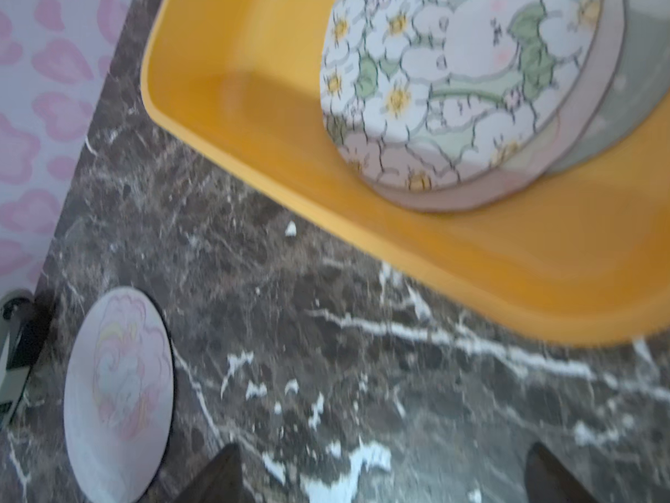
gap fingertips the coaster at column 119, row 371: 36 cm
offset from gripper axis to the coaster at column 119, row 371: left by 25 cm / down by 19 cm
